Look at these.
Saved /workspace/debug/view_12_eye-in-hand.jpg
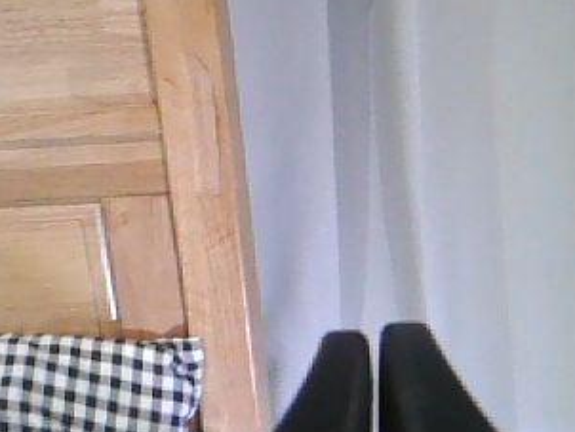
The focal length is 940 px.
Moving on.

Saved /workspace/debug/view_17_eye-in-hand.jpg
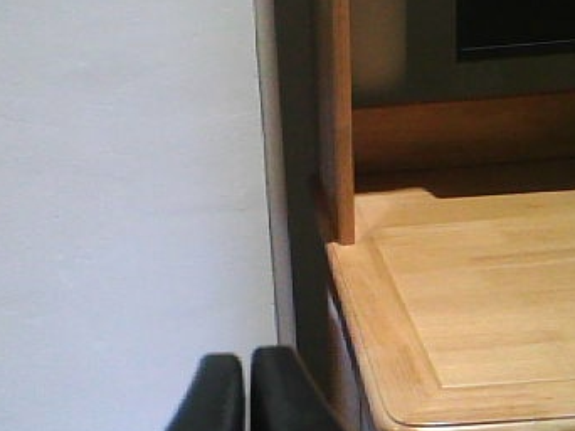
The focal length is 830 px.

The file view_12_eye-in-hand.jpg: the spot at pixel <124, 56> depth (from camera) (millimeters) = 845
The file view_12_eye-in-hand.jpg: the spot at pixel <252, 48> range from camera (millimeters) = 960
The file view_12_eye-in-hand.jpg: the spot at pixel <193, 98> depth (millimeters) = 838
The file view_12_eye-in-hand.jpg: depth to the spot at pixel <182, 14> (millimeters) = 812
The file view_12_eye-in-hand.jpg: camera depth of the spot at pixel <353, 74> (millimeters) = 959
